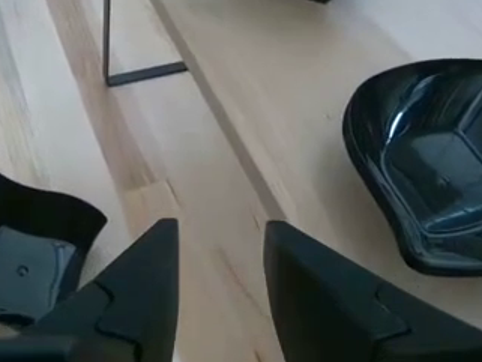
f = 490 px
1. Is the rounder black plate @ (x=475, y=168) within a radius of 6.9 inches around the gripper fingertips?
Yes
